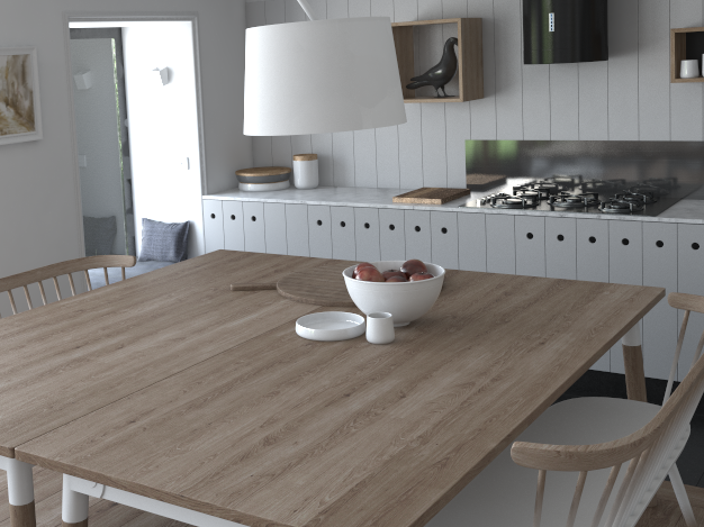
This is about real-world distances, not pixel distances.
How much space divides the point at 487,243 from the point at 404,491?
131 inches

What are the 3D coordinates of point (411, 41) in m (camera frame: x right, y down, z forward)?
(0.34, -1.30, 5.78)

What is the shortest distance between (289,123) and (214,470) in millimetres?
913

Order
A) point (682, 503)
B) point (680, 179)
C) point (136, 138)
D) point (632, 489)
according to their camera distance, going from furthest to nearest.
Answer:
1. point (136, 138)
2. point (680, 179)
3. point (682, 503)
4. point (632, 489)

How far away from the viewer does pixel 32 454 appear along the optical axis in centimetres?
220

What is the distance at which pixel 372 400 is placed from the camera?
8.18 feet

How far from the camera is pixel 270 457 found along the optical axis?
2.16 m

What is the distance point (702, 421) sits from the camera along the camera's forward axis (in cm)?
475

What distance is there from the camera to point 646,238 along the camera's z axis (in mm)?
4846

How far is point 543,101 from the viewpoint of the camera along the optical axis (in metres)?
5.52

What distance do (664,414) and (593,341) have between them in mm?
723

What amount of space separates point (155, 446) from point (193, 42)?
13.5 ft

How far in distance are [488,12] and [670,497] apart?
2.90 metres

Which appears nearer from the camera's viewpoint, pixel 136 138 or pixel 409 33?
pixel 409 33

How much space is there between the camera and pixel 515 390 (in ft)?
8.36

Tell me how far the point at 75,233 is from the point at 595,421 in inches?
120

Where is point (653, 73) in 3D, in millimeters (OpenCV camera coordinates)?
(1529, -976, 5217)

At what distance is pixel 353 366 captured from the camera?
275 centimetres

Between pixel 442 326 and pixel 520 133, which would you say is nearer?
pixel 442 326

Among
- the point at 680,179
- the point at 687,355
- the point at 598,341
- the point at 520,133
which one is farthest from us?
the point at 520,133

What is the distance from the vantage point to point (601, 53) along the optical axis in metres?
5.05

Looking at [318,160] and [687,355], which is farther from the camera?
[318,160]

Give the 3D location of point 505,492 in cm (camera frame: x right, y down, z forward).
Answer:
(39, 58, 267)
